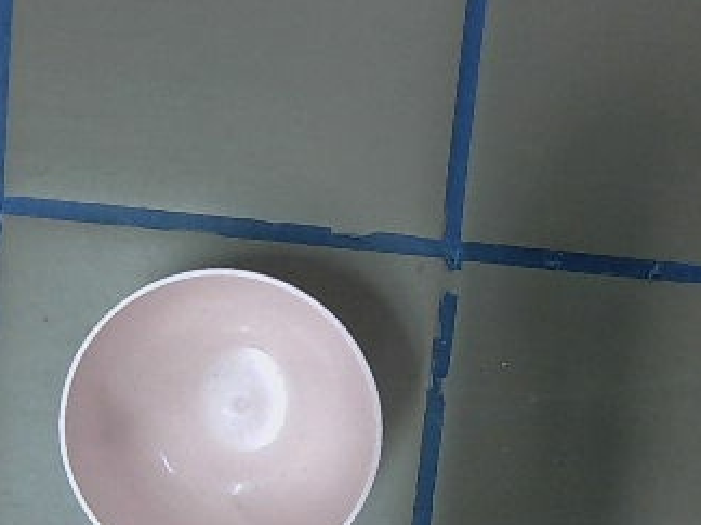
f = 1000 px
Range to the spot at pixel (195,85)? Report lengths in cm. 51.7
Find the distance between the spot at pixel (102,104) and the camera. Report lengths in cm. 51.9
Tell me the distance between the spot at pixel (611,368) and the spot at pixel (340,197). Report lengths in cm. 16.5
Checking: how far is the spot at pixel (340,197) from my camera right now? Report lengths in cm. 51.8
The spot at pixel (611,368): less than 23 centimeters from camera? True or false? False.
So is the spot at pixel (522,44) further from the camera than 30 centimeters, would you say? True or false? True.
